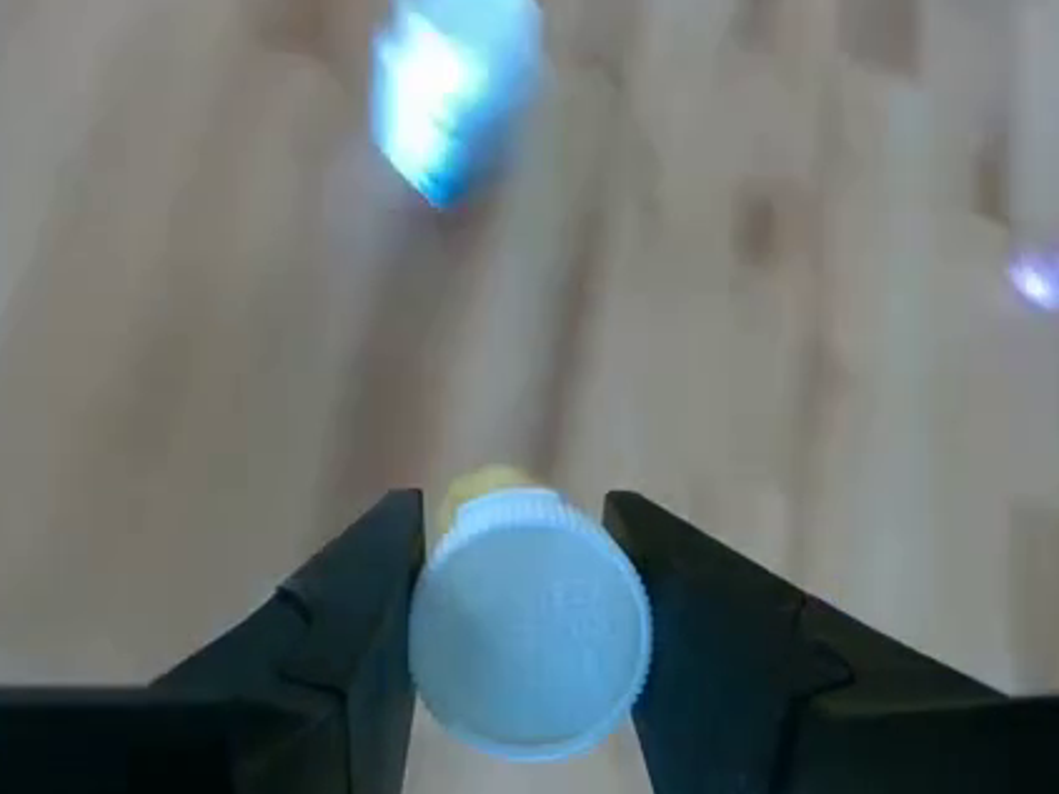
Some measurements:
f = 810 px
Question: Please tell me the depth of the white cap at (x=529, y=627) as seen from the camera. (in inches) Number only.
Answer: 3.2

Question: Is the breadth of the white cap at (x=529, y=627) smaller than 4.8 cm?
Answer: Yep

